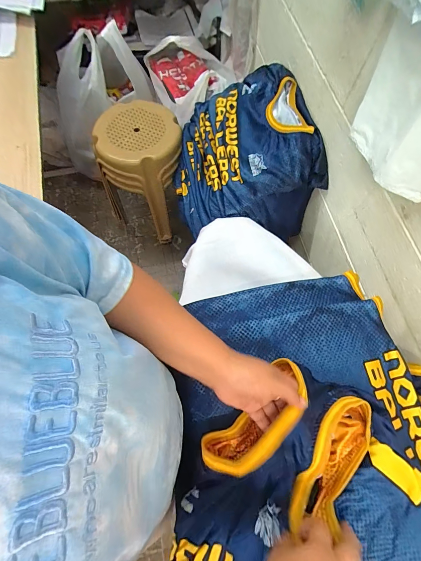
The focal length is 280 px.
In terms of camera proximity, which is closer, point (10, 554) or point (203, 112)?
point (10, 554)

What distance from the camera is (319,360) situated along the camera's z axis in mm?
490

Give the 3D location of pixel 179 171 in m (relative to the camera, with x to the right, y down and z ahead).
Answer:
(-0.113, -0.400, 1.026)

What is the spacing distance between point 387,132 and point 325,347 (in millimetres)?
388

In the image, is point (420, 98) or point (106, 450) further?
point (420, 98)

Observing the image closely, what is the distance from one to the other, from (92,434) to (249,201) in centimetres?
74.5

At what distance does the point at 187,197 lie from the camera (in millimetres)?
1007

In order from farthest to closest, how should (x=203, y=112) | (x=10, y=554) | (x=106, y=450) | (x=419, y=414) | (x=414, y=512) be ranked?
(x=203, y=112) → (x=419, y=414) → (x=414, y=512) → (x=106, y=450) → (x=10, y=554)

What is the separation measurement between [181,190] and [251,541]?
3.111 feet

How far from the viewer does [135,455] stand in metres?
0.251

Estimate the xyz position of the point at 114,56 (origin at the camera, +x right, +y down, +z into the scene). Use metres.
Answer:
(-0.375, -0.873, 1.093)

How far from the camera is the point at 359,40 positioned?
567 millimetres

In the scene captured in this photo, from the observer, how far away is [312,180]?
78.6cm

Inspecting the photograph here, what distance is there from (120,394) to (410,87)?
58.3 centimetres

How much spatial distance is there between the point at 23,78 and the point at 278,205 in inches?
37.27

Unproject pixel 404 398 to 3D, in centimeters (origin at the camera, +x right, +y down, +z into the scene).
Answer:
(34.3, 21.0, 49.7)

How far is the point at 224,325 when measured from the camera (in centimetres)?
50.4

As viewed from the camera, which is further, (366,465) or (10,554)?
(366,465)

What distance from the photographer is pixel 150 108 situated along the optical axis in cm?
103.8

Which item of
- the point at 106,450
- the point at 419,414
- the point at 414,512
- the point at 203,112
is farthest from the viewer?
the point at 203,112

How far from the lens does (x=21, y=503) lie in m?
0.145

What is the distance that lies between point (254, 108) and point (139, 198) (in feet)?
2.804

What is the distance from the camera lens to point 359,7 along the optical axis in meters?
0.543
